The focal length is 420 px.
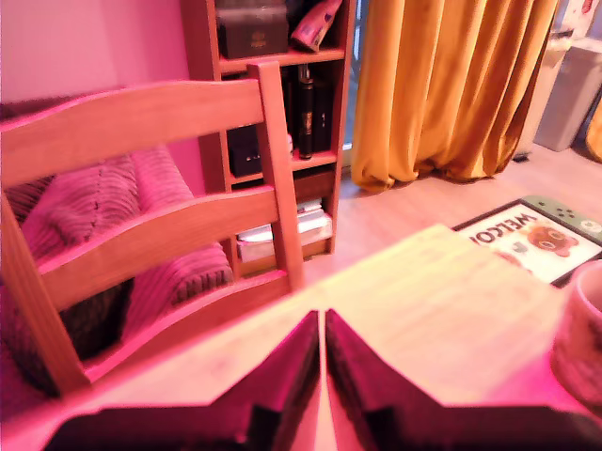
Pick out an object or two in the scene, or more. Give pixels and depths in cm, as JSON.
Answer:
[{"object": "table", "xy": [442, 310], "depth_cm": 38.2}, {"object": "chair", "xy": [140, 225], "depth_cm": 45.4}, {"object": "welcome mat", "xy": [535, 235], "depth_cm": 168.2}]

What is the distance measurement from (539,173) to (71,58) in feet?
6.674

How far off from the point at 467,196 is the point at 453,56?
0.606 metres

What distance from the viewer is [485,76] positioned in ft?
5.754

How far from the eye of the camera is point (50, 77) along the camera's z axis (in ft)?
3.560

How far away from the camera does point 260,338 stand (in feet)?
1.154

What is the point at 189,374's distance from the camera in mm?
322

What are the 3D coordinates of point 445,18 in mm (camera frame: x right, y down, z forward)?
(515, -768, 1553)

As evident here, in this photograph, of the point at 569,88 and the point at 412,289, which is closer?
the point at 412,289

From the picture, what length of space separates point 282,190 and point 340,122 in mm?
812

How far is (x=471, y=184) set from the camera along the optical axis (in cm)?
200.1

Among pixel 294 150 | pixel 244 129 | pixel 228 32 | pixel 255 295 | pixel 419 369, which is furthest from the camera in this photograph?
pixel 294 150

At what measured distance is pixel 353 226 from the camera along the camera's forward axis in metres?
1.714

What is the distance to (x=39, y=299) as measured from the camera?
40.5 cm

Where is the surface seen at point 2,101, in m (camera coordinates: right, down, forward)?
(-0.754, -0.318, 1.063)

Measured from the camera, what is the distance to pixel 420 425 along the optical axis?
2.12 inches

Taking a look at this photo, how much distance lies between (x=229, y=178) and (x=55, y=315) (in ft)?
2.783

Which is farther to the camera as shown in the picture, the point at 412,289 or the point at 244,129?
the point at 244,129
